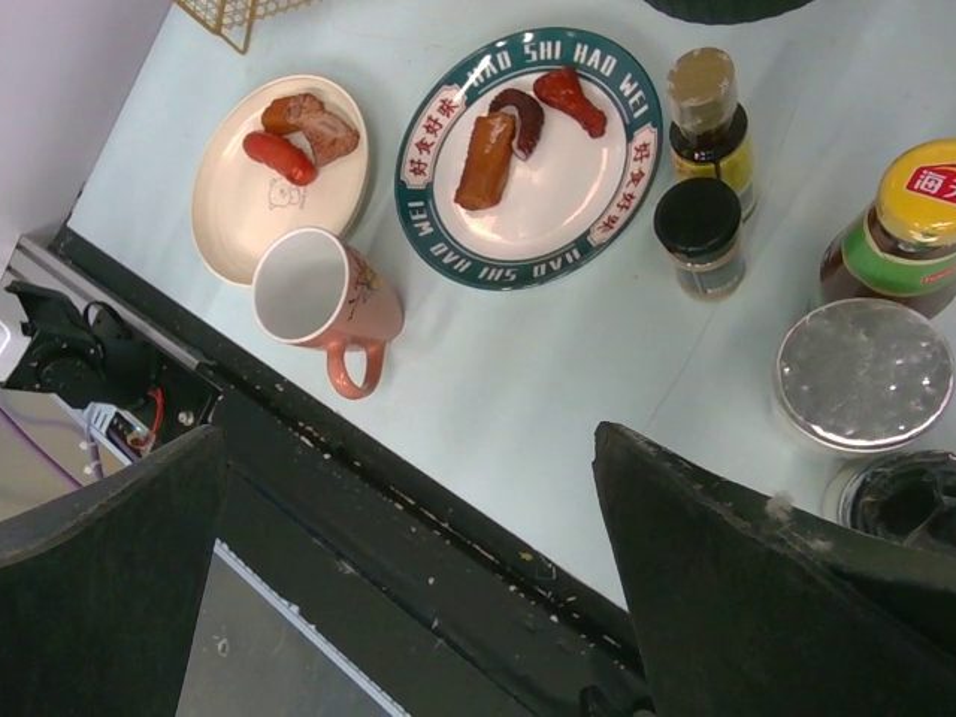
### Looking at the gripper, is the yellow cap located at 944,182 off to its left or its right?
Right.

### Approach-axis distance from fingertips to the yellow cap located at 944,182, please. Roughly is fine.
9 cm.

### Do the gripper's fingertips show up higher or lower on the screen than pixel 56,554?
The gripper's fingertips are higher in the image.

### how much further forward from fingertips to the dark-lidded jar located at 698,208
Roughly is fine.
The dark-lidded jar located at 698,208: 18 cm.

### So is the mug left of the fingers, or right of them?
Left, I think.

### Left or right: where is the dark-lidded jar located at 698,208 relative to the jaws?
Should be right.

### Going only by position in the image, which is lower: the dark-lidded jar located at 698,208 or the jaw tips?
The jaw tips are lower in the image.

